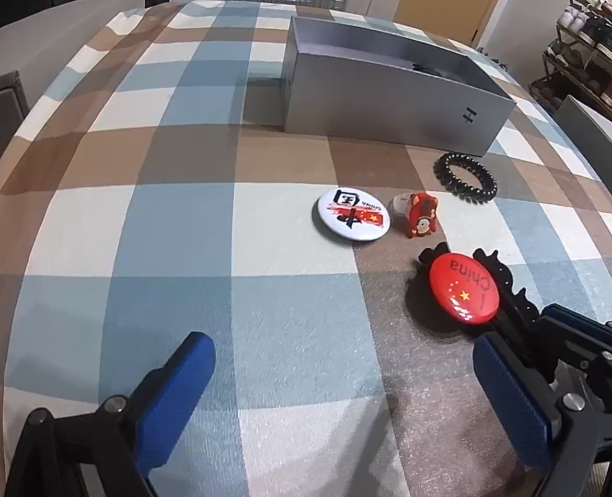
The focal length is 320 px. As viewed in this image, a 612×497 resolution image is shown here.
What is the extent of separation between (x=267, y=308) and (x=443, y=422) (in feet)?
0.32

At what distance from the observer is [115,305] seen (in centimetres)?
13.4

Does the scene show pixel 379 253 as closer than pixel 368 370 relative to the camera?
No

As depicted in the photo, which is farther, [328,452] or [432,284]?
[432,284]

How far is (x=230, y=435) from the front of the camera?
0.366 feet

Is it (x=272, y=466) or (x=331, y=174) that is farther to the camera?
(x=331, y=174)

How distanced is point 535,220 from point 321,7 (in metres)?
1.36

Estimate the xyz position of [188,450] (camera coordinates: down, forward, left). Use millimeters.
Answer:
(80, 104, 49)

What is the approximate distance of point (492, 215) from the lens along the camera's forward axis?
211mm

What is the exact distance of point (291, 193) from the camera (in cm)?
19.0

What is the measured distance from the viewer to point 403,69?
0.18 m

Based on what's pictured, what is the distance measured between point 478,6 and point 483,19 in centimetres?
12.4

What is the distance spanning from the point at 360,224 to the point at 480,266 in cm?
7.1

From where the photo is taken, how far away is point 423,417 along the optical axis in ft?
0.41

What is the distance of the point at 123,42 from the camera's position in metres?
0.31

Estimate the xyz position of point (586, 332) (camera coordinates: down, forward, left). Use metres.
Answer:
(0.047, 0.120, -0.150)

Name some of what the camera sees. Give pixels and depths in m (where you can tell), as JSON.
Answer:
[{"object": "open silver box", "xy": [396, 116], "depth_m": 0.217}, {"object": "red badge", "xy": [464, 291], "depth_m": 0.144}, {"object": "round table", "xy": [187, 205], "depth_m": 0.174}, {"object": "small red figurine clip", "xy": [420, 216], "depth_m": 0.177}, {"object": "black spiral hair tie", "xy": [466, 179]}, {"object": "white badge", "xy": [353, 216], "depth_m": 0.177}]

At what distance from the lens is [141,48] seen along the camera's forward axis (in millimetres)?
295
